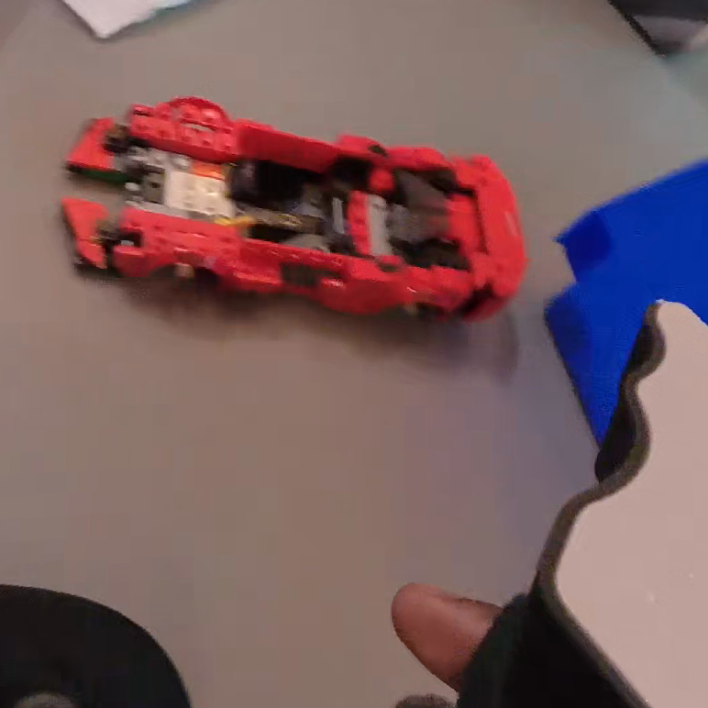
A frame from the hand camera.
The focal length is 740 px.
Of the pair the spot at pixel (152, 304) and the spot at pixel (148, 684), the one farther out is the spot at pixel (152, 304).
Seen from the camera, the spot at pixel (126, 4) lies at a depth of 11.4 inches.
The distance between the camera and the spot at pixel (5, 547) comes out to 7.9 inches.
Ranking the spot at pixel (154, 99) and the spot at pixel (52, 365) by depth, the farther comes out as the spot at pixel (154, 99).
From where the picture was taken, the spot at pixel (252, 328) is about 10.4 inches away.
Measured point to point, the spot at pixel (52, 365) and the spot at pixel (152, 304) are 1.6 inches apart.
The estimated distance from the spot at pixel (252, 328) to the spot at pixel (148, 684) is 4.8 inches.
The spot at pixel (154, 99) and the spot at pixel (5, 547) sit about 7.1 inches from each other.
